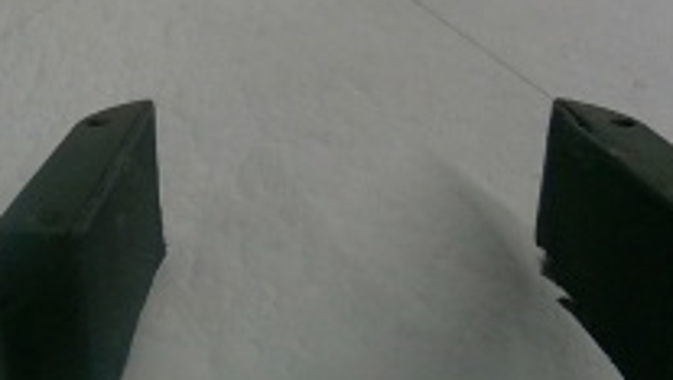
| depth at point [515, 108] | 132 millimeters |
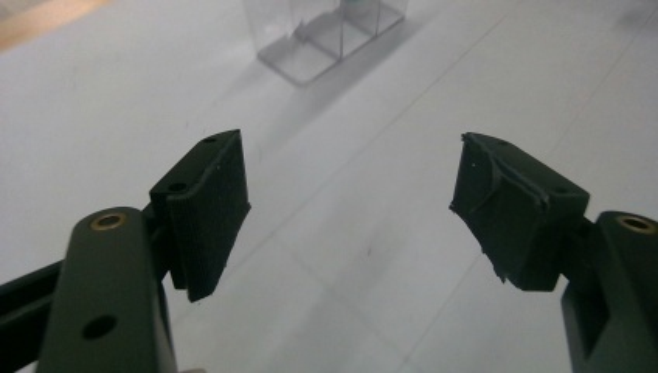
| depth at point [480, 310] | 163 millimeters |
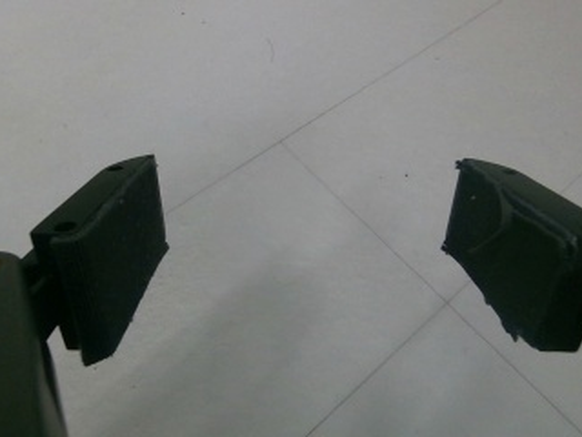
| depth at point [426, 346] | 130 millimeters |
